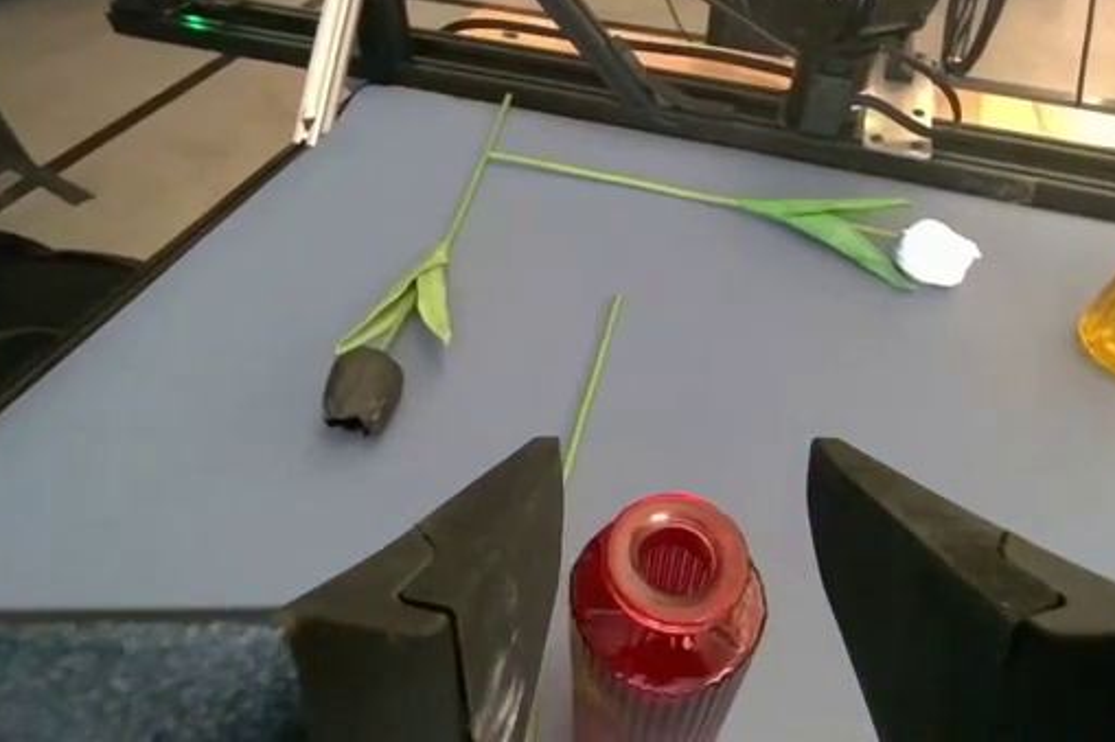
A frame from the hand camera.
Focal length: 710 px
Which direction, left or right as seen by the camera, moves the red vase horizontally farther from the flower near (934, 252)?
Answer: left
To line the flower near (934, 252) up vertically with the red vase in the picture, must the flower near (934, 252) slide to the right?
Answer: no
Making a collage where they overlap and the real depth order is kept, which of the flower near (934, 252) or the red vase goes in front?
Answer: the red vase
